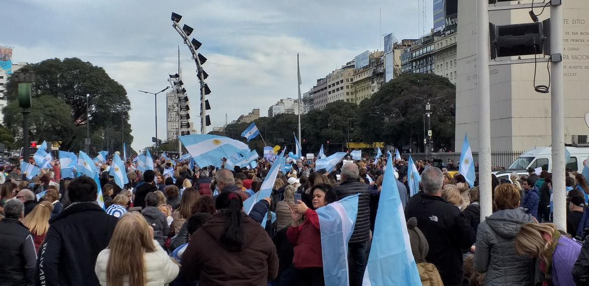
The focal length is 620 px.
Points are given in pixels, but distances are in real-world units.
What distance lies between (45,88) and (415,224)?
71300 mm

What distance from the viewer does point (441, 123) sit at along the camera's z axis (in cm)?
6216

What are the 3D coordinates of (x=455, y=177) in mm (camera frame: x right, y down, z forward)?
(3248, 689, 12398)

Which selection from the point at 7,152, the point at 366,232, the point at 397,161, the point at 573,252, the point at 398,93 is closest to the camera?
the point at 573,252

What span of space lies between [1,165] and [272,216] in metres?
22.6

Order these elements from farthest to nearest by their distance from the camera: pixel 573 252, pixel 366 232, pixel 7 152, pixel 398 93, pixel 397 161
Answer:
pixel 398 93 > pixel 7 152 > pixel 397 161 > pixel 366 232 > pixel 573 252

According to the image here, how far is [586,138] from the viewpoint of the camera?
3188 cm

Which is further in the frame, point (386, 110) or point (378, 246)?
point (386, 110)

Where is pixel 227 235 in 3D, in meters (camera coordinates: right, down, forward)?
(-0.45, 0.63, 4.16)

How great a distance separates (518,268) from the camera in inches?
193

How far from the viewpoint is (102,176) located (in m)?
16.0

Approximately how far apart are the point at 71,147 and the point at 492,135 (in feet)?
159

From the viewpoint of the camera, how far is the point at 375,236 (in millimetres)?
4609

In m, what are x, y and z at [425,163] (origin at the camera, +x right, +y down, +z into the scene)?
(6.59, 1.02, 31.08)

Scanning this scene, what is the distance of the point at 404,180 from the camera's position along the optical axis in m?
17.5

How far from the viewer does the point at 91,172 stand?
51.4 ft

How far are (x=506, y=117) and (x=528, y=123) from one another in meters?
1.17

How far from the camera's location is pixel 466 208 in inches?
290

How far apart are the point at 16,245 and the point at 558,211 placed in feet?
17.4

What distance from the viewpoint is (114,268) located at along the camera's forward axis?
4.09 meters

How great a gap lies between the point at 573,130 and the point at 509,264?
30120 mm

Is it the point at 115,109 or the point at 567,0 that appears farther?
the point at 115,109

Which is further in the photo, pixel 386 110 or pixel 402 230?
pixel 386 110
